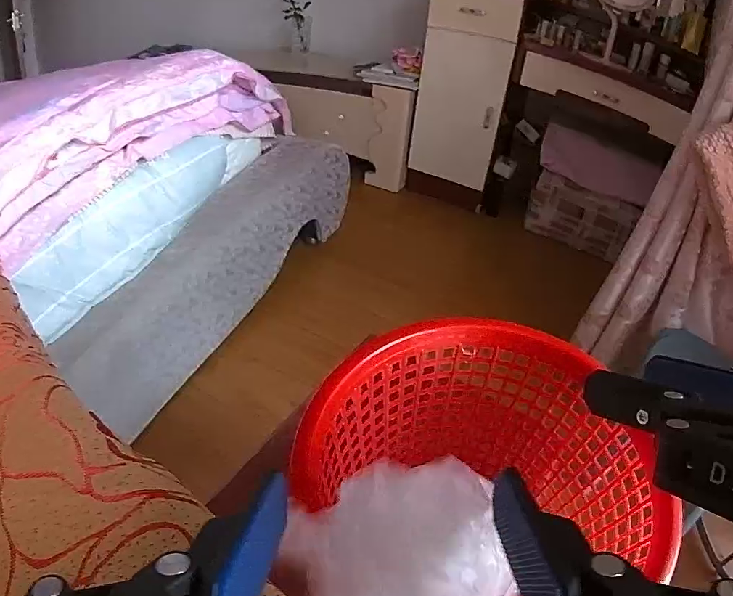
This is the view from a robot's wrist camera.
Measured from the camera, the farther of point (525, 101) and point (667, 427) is point (525, 101).
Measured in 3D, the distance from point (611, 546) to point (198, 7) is 2640 millimeters.
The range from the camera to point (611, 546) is 204 millimeters.
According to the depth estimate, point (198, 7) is 1908 millimeters from the camera.
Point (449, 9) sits 1120 millimeters from the camera.
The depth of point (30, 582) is 94 millimeters.
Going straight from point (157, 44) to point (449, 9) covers 1854 millimeters.
